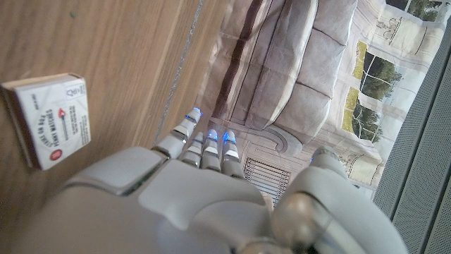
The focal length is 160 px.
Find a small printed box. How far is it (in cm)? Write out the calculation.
Pixel: (52, 116)
Opposite edges: (42, 77), (55, 164)
Size in the image = √((55 − 42)² + (164 − 77)²) = 88 px
Real size ≈ 5.3 cm
Depth = focal length × real size / size in the image = 160 × 5.3 / 88 = 9.6 cm
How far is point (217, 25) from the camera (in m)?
0.505
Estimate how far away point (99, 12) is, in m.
0.115
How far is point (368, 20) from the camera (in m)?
0.600
